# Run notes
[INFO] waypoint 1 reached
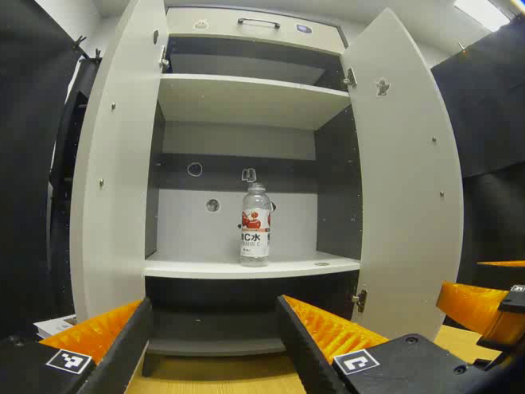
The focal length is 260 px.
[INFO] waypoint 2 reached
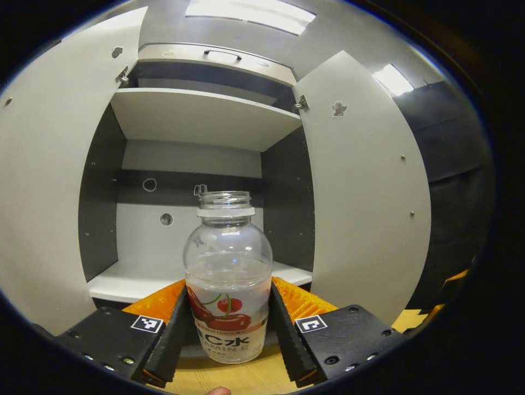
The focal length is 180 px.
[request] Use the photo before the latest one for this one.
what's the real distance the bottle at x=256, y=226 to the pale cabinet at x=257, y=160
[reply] 12.3 inches
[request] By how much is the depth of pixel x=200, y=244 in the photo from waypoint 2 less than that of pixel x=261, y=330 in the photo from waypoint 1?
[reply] 18.0 inches
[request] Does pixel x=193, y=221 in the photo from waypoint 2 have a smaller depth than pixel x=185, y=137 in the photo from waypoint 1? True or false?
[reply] True
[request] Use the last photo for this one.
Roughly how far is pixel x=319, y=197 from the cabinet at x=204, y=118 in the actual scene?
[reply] 14.0 inches
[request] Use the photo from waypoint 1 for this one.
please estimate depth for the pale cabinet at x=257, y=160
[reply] 30.0 inches
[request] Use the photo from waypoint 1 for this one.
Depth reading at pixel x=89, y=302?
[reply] 6.6 inches
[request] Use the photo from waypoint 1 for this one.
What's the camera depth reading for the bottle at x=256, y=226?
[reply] 20.4 inches
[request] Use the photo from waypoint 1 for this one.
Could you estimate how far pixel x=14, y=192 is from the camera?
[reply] 20.0 inches
